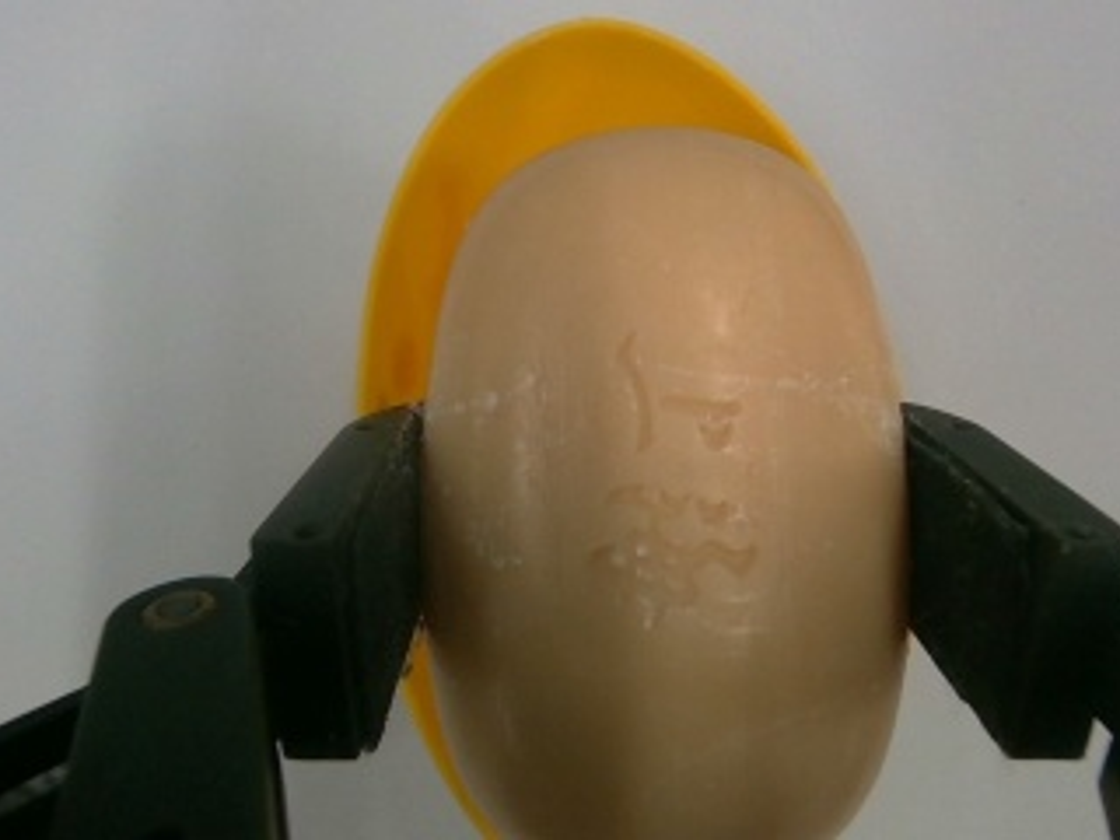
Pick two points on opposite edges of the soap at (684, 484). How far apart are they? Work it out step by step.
Real span ~ 5.2 cm
Opposite edges: (425, 484), (901, 484)
Span in the image = 901 - 425 = 476 px
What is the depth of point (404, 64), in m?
0.167
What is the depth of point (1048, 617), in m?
0.067
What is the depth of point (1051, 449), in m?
0.165
